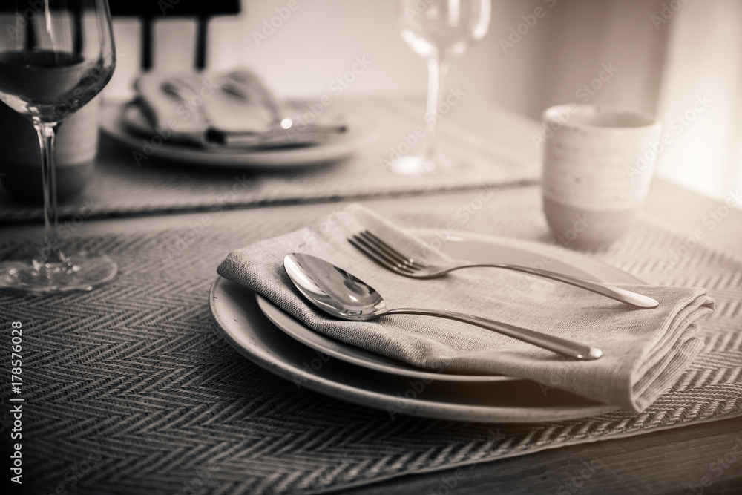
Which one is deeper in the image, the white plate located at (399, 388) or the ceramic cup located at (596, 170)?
The ceramic cup is the more distant one.
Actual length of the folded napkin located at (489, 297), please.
Approximately 10.0 inches.
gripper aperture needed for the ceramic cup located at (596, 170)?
roughly 3.0 inches
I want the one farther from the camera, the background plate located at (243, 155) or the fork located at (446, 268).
The background plate lies farther out.
